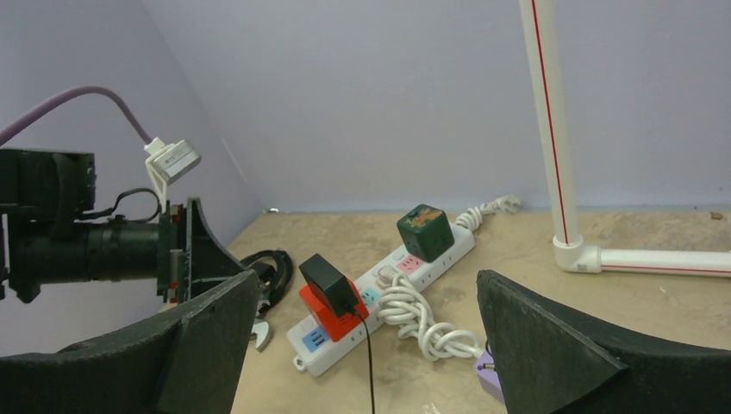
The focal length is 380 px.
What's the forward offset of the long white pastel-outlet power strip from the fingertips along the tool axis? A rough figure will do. 4 inches
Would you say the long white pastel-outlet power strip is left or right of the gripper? Left
